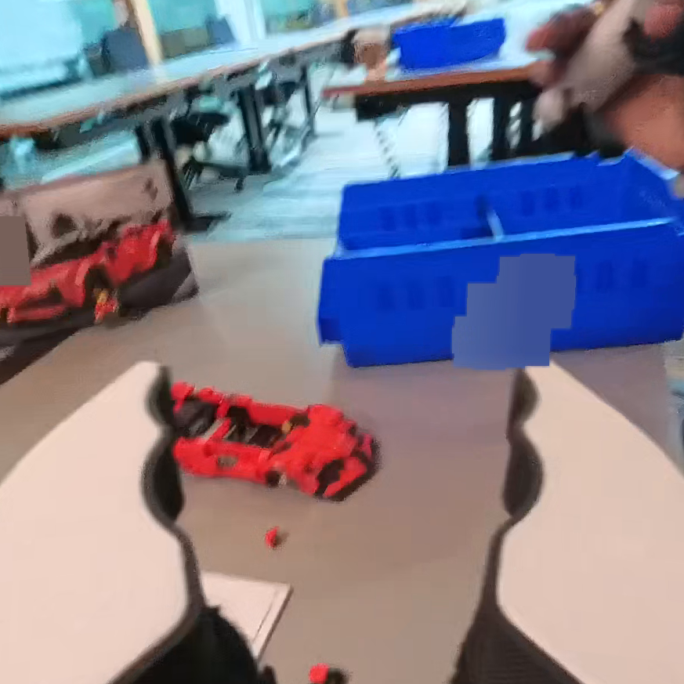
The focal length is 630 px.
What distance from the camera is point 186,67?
357.8 centimetres

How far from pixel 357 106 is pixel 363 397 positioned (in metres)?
1.713

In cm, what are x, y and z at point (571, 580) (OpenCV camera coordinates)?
(2.8, 2.9, 7.3)

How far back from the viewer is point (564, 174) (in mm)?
628

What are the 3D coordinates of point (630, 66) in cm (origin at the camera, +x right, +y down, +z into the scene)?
(12.9, -12.0, 29.5)

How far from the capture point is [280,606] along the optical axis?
0.308 meters

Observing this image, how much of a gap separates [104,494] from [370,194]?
589 millimetres

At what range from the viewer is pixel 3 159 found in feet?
11.855

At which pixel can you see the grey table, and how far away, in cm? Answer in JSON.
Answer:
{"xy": [406, 587], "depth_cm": 31.1}

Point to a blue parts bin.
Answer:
[512, 244]

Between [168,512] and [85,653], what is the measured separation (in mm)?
32

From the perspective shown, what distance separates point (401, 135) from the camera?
15.029 feet

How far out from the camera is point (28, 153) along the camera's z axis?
385.0 centimetres

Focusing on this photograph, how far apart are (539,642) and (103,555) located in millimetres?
54

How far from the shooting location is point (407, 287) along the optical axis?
477 millimetres

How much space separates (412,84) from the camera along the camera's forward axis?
1.755m

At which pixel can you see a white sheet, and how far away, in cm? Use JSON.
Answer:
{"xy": [243, 607], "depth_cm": 31.0}
